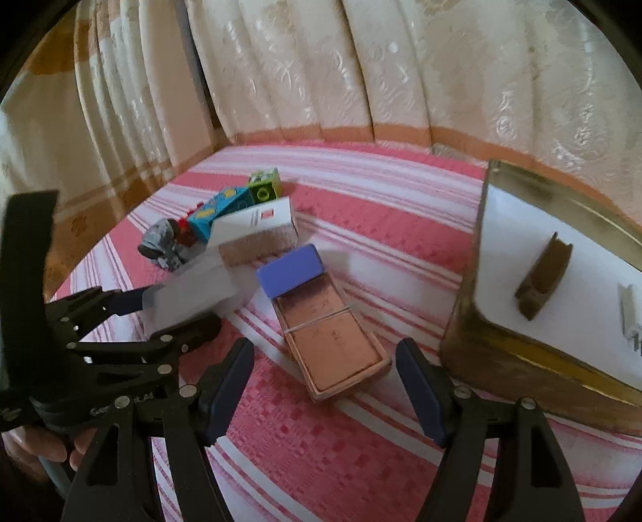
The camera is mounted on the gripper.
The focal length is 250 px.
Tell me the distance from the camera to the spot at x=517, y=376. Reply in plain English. I'd say 7.8 centimetres.
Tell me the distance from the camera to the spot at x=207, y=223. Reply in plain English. I'd say 20.7 centimetres.
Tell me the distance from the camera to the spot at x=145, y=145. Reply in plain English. I'd say 62.0 centimetres.
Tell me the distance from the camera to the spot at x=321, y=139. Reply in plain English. I'd say 39.6 centimetres.
